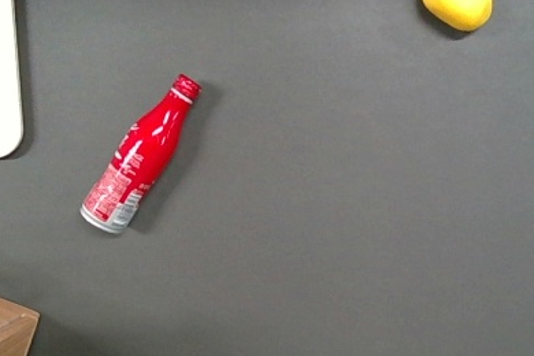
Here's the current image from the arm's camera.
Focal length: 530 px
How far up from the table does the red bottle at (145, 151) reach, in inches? 1.9
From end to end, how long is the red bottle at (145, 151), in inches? 7.4
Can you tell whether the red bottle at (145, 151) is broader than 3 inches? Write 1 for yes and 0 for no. 0
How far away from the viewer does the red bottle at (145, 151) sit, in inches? 21.7
